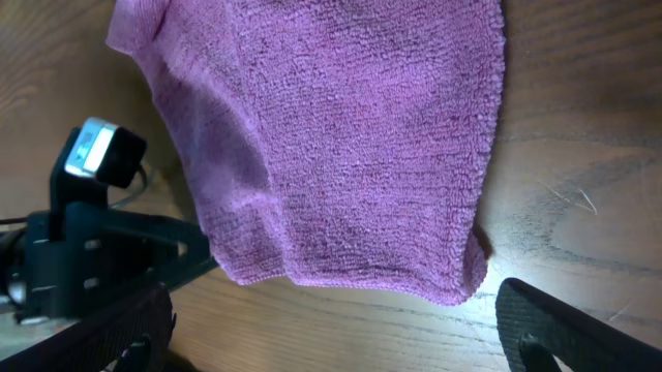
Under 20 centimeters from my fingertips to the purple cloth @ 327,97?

yes

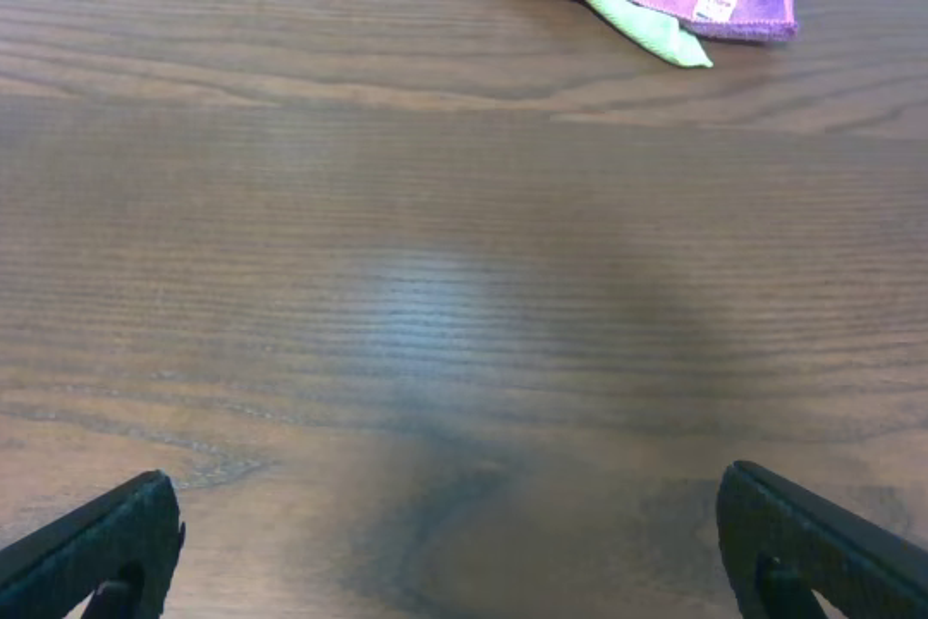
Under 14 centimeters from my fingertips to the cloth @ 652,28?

no

